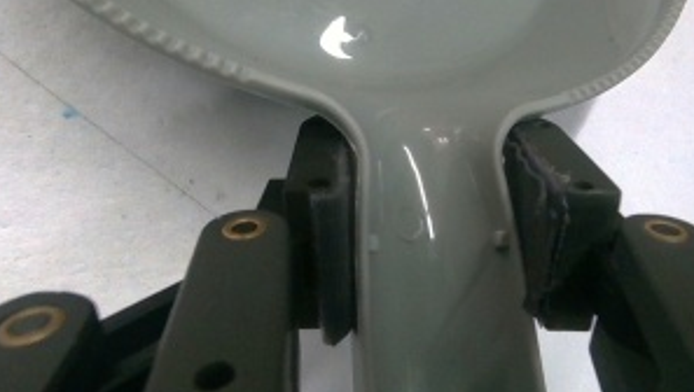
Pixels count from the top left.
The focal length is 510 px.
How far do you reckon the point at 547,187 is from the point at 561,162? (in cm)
0.7 cm
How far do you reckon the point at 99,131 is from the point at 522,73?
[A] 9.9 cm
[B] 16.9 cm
A
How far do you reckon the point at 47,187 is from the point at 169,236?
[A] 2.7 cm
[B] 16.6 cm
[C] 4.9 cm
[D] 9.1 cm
A
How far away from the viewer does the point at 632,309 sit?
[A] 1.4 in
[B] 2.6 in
B
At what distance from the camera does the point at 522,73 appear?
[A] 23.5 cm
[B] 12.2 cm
B
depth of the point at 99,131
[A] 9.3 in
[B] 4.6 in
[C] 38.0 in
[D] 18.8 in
B
